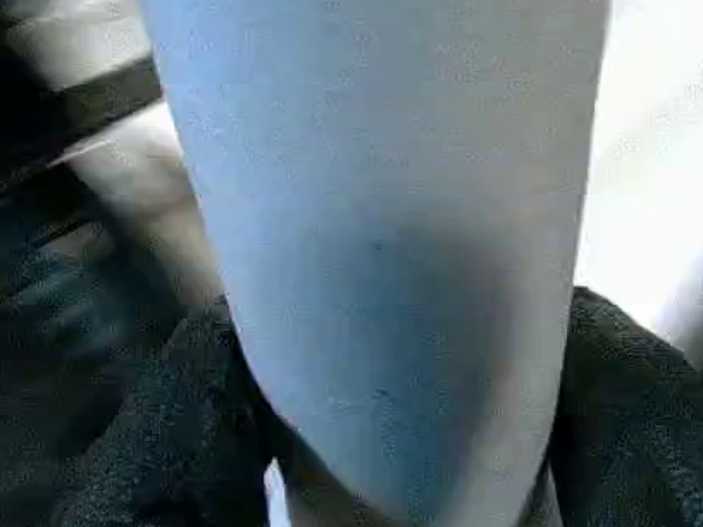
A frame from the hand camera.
For this image, is the leg at x=388, y=147 less than 1.3 inches away from the camera? (Y/N)
N.

Depth estimate for the point at x=347, y=0, please. (Unit: inches) Use a full sentence.
From where the picture was taken, the point at x=347, y=0 is about 1.8 inches away.

the depth at the point at x=474, y=0 in inches? Use a full sentence.
The estimated depth of the point at x=474, y=0 from the camera is 1.9 inches.

Camera-to-point at x=404, y=7 range in inches? Use a full sentence.
From the lens, the point at x=404, y=7 is about 1.9 inches away.

Need depth of the point at x=438, y=83 from the camera. (Unit: inches) Use a full sentence.
The distance between the lens and the point at x=438, y=83 is 2.0 inches.

I want to know how far the point at x=333, y=12 is from the camera. (Unit: inches) Use a full sentence.
The point at x=333, y=12 is at a depth of 1.9 inches.

Depth to the point at x=292, y=50, please. (Unit: inches) Use a full sentence.
In this image, the depth of the point at x=292, y=50 is roughly 2.0 inches.

